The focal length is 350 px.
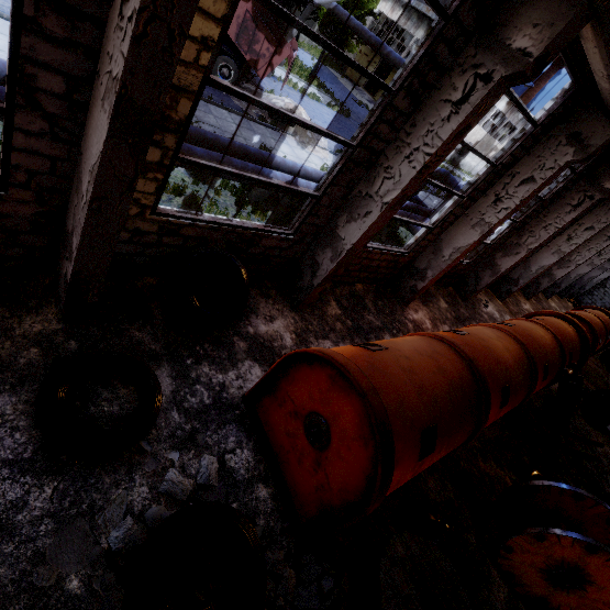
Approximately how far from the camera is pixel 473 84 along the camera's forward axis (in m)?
5.13

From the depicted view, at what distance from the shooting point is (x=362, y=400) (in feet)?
13.6

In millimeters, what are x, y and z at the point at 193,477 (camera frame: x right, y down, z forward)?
(-1449, 2243, 4639)

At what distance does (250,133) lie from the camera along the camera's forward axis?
1433 centimetres

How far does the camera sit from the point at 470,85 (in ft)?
16.9

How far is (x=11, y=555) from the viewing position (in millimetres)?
3296

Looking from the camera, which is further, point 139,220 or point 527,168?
point 527,168

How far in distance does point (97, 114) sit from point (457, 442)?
6346 mm

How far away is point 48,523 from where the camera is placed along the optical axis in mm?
3566

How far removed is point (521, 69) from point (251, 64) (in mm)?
13845

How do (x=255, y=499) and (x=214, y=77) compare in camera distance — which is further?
(x=255, y=499)

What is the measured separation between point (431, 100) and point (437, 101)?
124 mm

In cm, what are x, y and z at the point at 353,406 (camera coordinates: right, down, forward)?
(57, 120, 424)

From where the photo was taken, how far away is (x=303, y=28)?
397 centimetres

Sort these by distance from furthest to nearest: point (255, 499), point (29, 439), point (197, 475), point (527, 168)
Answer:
1. point (527, 168)
2. point (255, 499)
3. point (197, 475)
4. point (29, 439)

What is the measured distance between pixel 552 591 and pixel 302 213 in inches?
308

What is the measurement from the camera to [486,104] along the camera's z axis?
5.22 metres

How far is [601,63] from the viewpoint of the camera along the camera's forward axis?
562cm

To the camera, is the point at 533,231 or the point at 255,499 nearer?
the point at 255,499

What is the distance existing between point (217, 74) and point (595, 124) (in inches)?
574

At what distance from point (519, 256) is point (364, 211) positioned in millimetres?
9113

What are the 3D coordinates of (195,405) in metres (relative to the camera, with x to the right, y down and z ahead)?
(-1.67, 1.52, 5.37)

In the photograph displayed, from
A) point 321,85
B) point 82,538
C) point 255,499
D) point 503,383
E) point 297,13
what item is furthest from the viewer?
point 297,13
